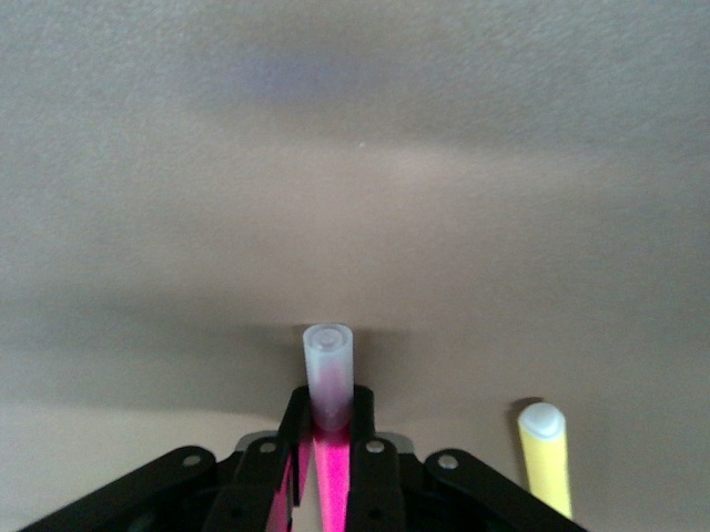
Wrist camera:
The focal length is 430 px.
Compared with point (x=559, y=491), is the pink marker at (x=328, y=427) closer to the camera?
yes

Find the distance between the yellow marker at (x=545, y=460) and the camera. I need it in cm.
16.2 centimetres, roughly.

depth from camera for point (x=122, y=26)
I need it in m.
It's 0.096 metres away.

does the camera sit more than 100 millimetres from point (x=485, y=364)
yes

